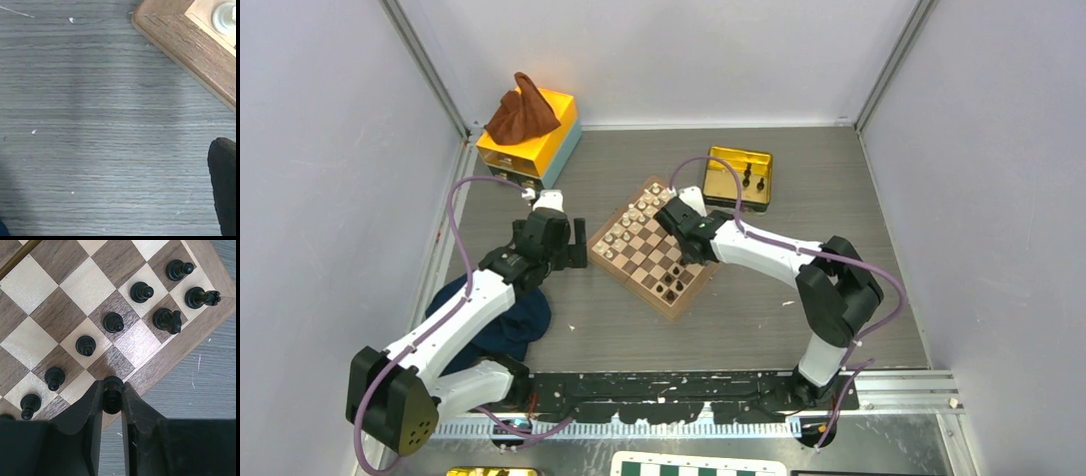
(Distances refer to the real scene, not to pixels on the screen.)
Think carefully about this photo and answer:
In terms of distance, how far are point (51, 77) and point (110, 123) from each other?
0.05 metres

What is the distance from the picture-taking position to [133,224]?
0.27 metres

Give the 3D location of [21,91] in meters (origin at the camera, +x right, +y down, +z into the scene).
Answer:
(-0.060, -0.017, 0.256)

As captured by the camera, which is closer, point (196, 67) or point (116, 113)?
point (196, 67)

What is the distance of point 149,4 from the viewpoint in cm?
23.0

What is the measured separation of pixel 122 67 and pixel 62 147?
0.06 meters

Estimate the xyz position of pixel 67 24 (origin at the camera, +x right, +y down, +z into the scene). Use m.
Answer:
(-0.031, -0.057, 0.253)

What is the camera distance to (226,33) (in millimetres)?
229

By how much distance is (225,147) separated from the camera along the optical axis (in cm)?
13.4

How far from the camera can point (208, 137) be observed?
26.6cm

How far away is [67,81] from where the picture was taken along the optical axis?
0.843 feet

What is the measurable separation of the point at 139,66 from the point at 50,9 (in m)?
0.07

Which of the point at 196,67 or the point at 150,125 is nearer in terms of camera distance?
the point at 196,67

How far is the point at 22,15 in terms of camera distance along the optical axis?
25.1 centimetres

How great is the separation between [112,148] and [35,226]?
7.1cm

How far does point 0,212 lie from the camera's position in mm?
266

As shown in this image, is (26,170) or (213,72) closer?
(213,72)

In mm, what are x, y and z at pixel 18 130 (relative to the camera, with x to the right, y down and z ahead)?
(-62, 7, 259)

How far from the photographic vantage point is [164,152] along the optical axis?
0.27 m

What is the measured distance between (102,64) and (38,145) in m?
0.07
